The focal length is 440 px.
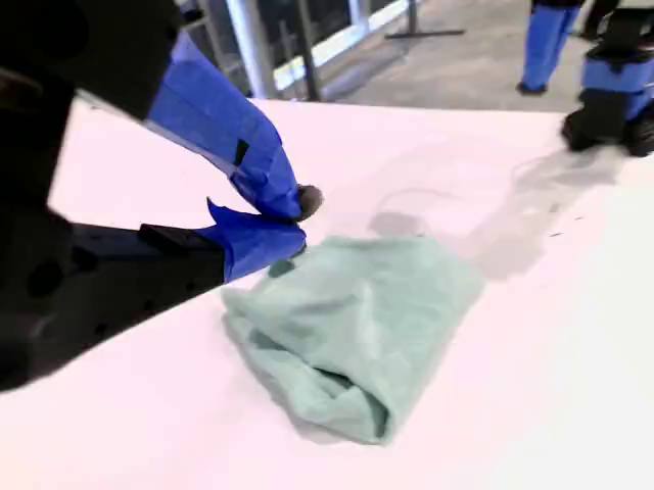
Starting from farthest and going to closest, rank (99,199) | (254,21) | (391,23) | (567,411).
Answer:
(391,23) → (254,21) → (99,199) → (567,411)

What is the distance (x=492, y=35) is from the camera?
2.021m

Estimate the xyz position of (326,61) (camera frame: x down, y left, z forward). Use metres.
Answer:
(-0.970, 0.118, 2.235)

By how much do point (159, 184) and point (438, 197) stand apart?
25.7 centimetres

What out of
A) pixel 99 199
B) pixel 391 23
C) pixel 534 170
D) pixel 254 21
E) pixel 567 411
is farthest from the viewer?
pixel 391 23

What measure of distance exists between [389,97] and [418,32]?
0.754 meters

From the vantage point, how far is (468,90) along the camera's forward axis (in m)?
1.644

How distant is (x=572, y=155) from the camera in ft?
0.909

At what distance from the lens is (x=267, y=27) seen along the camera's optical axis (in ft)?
5.820

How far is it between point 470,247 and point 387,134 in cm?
14.9

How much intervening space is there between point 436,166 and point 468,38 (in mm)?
2061

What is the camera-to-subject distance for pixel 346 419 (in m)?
0.173

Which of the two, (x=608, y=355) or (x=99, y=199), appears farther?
(x=99, y=199)

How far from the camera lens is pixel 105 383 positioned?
0.224 metres

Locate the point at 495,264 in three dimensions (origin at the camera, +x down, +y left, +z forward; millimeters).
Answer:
(16, -75, 227)

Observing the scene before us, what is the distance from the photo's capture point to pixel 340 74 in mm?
2058

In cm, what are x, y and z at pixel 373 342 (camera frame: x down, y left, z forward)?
(4.9, -1.0, 18.4)

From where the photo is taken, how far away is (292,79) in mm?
1932

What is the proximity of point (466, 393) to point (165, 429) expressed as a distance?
5.19 inches

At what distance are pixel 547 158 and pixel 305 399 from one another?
215 millimetres

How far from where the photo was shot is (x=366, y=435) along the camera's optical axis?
0.173 metres

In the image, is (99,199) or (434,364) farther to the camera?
(99,199)

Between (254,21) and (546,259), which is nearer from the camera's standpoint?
(546,259)
